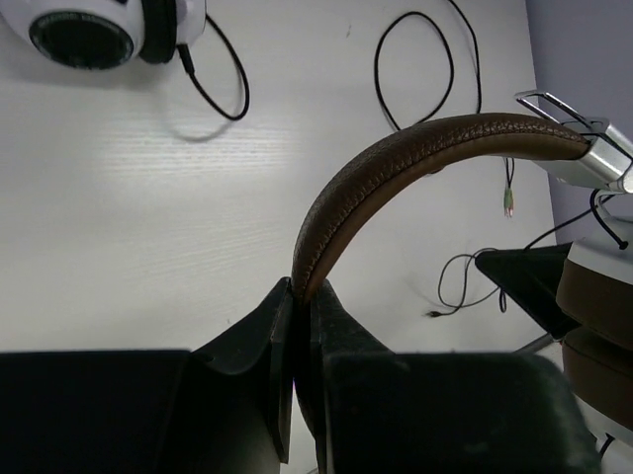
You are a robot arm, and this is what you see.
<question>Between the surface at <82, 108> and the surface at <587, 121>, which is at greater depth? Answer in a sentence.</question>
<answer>The surface at <82, 108> is the farther one.</answer>
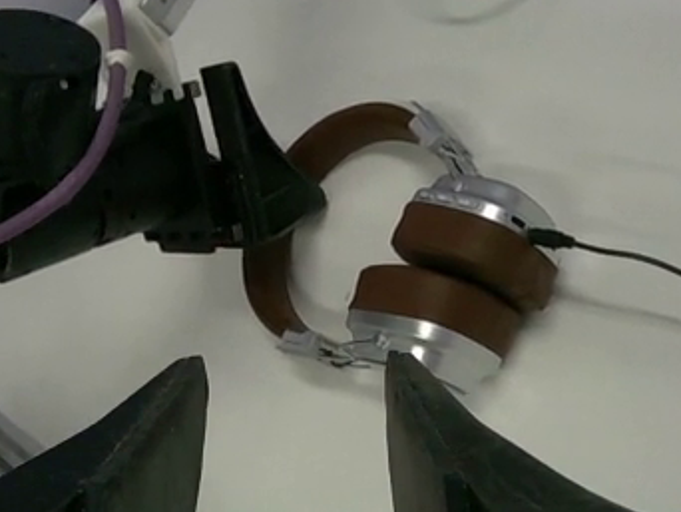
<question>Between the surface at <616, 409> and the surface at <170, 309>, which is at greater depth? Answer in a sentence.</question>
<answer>The surface at <170, 309> is the farther one.</answer>
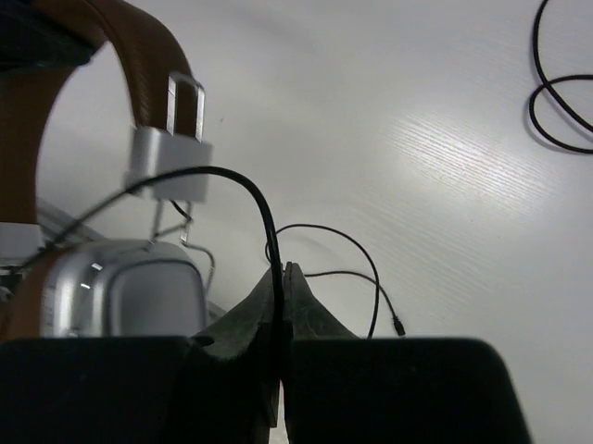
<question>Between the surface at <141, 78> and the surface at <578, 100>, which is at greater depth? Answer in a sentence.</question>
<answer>The surface at <578, 100> is the farther one.</answer>
